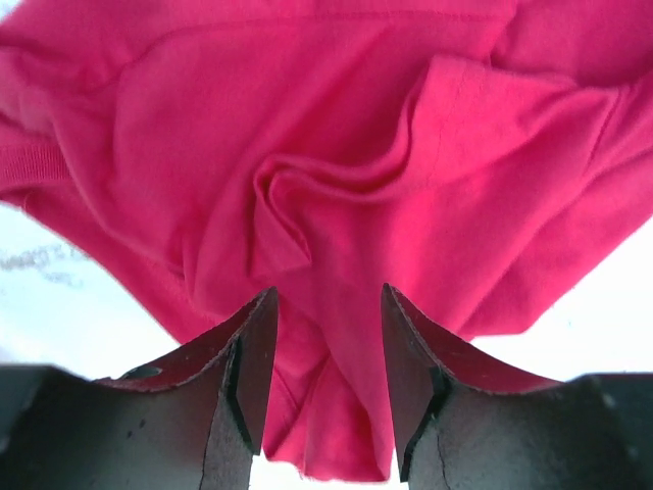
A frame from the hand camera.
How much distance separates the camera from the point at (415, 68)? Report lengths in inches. It's about 6.0 inches away.
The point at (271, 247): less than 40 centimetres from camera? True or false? true
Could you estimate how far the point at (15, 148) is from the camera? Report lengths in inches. The camera is 6.1 inches from the point at (15, 148).
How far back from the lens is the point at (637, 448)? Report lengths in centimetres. 3.0 centimetres from the camera.
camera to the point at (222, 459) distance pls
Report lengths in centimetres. It's roughly 7.5 centimetres from the lens.
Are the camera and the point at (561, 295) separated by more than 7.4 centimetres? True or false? true
